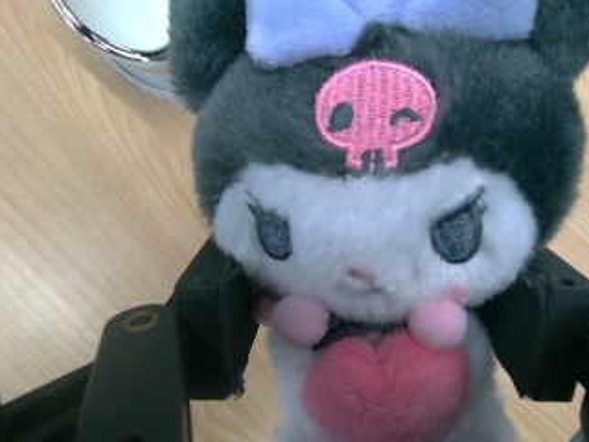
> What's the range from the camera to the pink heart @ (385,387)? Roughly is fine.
Close to 7 centimetres.
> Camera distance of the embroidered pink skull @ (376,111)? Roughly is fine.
6 centimetres or so.
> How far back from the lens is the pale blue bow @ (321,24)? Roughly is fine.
6 centimetres.
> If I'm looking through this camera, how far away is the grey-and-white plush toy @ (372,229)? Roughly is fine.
It's about 7 centimetres away.
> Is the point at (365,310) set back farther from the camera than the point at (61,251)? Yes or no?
no
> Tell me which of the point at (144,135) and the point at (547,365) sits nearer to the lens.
It looks like the point at (547,365) is nearer.
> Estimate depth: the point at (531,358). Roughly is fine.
Approximately 7 centimetres.
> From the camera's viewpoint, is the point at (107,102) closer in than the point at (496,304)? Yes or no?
no
